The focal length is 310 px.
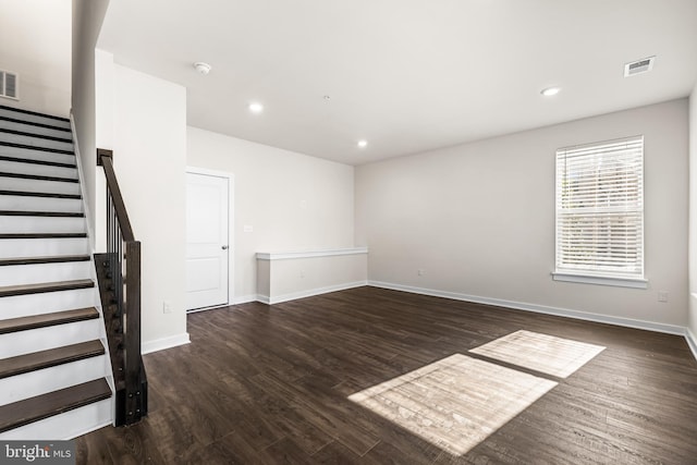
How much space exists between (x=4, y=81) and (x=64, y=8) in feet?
4.39

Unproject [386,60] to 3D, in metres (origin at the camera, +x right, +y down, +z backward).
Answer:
(0.33, -1.52, -2.70)

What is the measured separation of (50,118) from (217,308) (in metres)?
3.38

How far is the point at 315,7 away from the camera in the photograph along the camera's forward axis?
6.75 feet

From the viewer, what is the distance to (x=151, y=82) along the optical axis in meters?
2.98

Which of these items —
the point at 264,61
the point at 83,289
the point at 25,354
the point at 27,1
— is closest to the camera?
the point at 25,354

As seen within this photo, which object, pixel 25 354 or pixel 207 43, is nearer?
pixel 25 354

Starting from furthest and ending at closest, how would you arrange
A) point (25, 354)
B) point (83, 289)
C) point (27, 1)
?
point (27, 1), point (83, 289), point (25, 354)

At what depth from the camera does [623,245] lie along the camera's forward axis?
151 inches

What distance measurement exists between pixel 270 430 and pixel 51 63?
19.9ft

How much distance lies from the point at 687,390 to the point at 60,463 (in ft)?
13.3

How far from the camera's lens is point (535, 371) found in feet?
8.55

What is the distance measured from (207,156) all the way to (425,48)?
3.43 meters

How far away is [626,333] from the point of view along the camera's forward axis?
3527 millimetres

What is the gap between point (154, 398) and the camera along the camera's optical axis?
7.07 feet

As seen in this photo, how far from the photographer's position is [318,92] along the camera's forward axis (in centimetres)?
331

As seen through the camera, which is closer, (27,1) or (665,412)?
(665,412)

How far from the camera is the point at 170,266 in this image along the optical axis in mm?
3102

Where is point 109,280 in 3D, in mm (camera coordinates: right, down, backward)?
(-1809, 363, -2316)

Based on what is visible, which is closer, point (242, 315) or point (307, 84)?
point (307, 84)

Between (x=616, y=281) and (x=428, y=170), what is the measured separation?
10.4 ft

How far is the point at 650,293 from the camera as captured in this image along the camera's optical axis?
3.63 m

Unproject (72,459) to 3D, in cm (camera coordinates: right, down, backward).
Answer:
(-141, 116, -156)
